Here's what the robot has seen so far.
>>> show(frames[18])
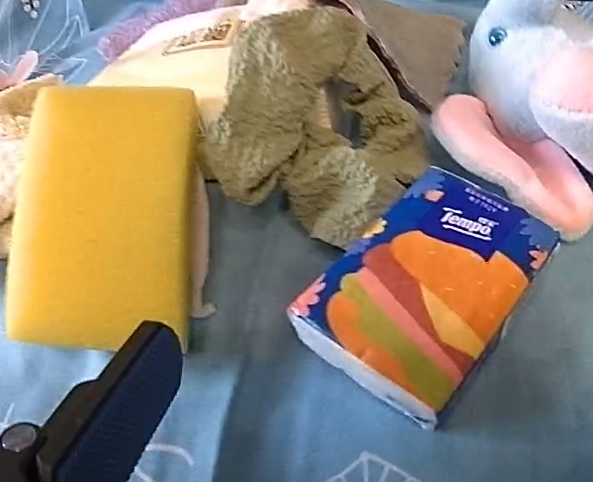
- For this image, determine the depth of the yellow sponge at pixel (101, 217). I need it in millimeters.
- The yellow sponge at pixel (101, 217) sits about 163 mm away.
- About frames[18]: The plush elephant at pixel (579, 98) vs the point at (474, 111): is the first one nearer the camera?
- yes
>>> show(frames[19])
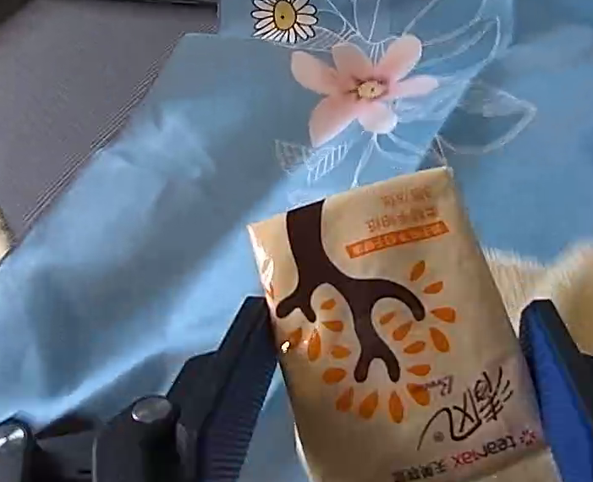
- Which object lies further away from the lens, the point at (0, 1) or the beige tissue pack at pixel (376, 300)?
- The point at (0, 1) lies farther out.
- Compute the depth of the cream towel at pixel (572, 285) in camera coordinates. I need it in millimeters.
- I'd say 155 mm.
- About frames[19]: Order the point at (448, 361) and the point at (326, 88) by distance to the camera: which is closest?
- It looks like the point at (448, 361) is nearer.
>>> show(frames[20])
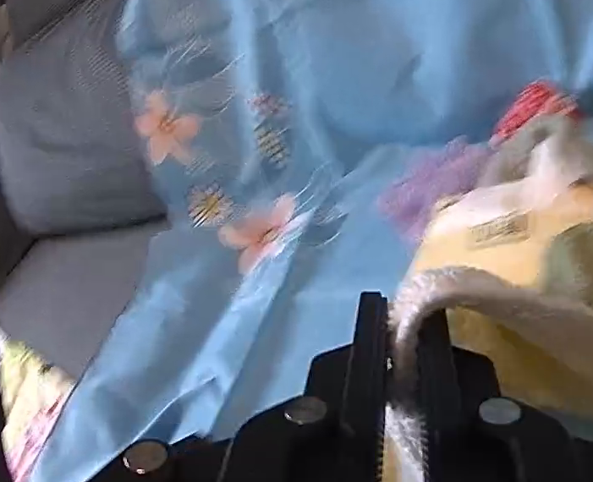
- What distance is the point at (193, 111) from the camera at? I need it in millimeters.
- Estimated at 587 mm.
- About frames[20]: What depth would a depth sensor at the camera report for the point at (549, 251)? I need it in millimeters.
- It's roughly 238 mm from the lens.
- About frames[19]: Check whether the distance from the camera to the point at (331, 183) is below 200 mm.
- no
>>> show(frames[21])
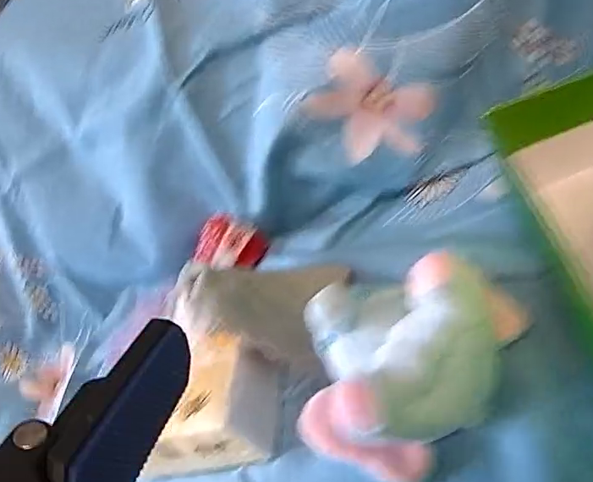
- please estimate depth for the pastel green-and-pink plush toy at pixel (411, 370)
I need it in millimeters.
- The pastel green-and-pink plush toy at pixel (411, 370) sits about 215 mm away.
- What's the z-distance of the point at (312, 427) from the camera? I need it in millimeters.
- Looks like 258 mm.
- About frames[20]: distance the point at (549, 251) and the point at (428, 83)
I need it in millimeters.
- I'd say 251 mm.
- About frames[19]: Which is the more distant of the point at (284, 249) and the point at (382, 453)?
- My answer is the point at (284, 249).
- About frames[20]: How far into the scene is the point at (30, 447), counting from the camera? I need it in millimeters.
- 467 mm, roughly.
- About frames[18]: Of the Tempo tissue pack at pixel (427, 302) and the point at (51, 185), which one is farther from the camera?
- The point at (51, 185) is farther.
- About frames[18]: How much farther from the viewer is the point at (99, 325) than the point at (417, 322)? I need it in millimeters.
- My estimate is 21 mm.
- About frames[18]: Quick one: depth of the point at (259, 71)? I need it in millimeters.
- That's 172 mm.
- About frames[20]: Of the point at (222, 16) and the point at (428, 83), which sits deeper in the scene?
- It's the point at (222, 16).
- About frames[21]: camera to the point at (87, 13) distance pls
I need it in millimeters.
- Around 408 mm.
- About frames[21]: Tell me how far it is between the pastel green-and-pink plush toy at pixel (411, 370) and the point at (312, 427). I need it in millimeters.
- Straight line: 72 mm.
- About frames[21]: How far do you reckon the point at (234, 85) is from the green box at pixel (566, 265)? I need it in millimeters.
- About 290 mm.
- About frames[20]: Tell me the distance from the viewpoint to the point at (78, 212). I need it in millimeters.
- 788 mm, roughly.
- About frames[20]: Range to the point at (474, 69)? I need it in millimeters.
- The camera is 404 mm from the point at (474, 69).
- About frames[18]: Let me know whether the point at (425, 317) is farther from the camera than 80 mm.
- yes
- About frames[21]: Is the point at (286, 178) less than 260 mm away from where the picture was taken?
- no
